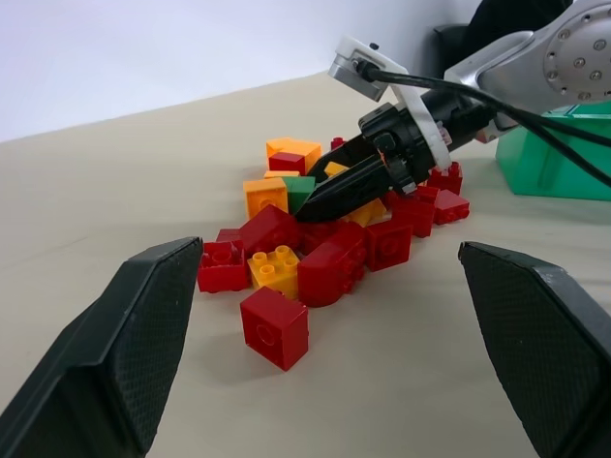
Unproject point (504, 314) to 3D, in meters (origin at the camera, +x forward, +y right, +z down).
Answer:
(0.081, 0.043, 0.018)

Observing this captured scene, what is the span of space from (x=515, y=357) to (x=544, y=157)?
1.056 feet

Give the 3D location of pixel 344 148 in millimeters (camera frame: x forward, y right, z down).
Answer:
(322, 32, -68)

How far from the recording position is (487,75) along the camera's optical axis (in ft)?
0.824

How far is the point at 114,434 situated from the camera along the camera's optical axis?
0.206 feet

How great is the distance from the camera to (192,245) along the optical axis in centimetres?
9.4

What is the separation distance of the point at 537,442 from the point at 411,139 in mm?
214

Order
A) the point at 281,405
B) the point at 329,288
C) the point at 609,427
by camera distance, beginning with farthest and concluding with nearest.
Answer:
the point at 329,288 → the point at 281,405 → the point at 609,427

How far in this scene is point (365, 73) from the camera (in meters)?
0.233

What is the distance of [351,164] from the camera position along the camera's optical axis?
12.67 inches

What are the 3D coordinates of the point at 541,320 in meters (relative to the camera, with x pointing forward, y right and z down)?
(0.069, 0.043, 0.017)

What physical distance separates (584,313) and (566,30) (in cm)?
23.7

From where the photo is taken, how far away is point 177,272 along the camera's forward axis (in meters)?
0.083

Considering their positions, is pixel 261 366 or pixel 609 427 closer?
pixel 609 427

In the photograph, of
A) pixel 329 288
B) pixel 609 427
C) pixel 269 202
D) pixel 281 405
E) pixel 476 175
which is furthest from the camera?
pixel 476 175

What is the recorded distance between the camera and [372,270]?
0.862 ft

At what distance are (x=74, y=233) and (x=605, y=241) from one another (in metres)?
0.426

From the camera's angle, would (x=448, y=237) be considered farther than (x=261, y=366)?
Yes

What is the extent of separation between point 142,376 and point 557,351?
0.237 feet

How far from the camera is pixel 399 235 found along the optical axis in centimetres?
26.1

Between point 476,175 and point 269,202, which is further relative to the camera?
point 476,175

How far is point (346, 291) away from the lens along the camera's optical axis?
0.779 feet

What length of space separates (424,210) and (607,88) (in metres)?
0.134
